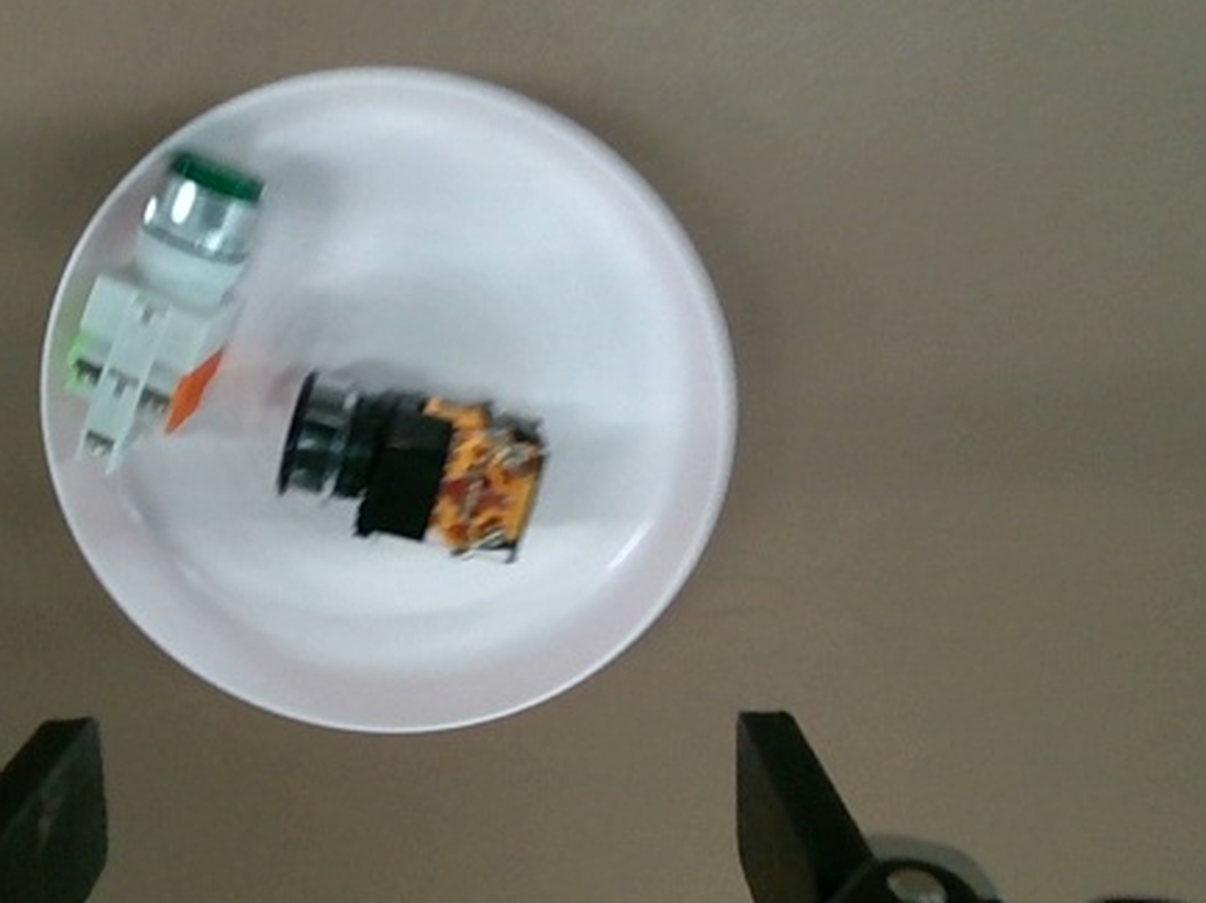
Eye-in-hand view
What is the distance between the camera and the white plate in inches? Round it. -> 11 inches
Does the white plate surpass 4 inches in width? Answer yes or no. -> yes
